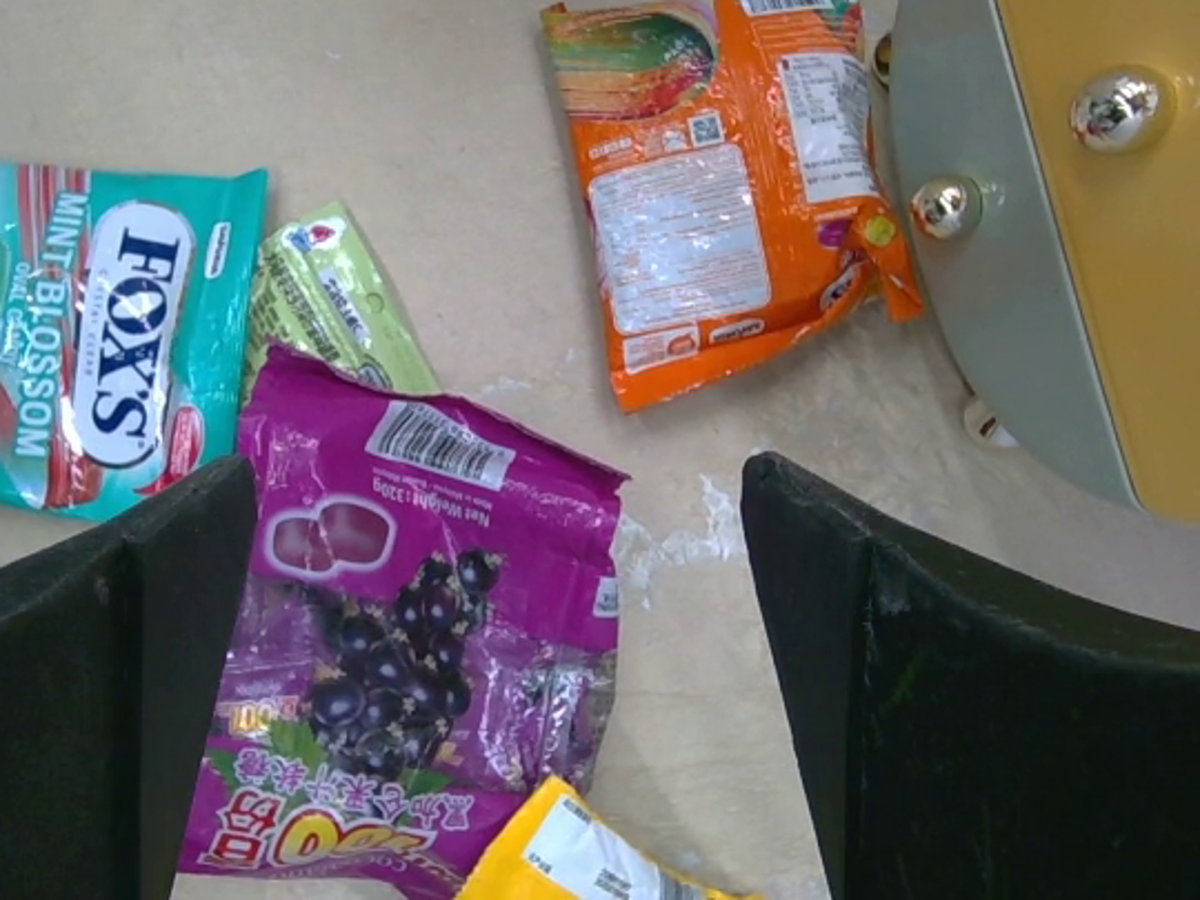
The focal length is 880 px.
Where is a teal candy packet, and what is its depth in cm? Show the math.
Location: (1, 345)
Endpoints: (1, 501), (25, 166)
Size in the image = √((25 − 1)² + (501 − 166)²) = 336 px
Real size ≈ 12.1 cm
Distance = focal length × real size / size in the image = 880 × 12.1 / 336 = 31.7 cm
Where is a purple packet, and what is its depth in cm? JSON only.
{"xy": [412, 678], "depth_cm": 26.1}
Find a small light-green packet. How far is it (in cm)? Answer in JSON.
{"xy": [332, 301], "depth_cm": 32.8}
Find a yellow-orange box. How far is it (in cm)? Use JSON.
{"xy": [587, 861], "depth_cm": 26.3}
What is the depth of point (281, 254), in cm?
33.2
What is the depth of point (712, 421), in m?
0.345
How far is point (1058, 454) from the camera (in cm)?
28.1
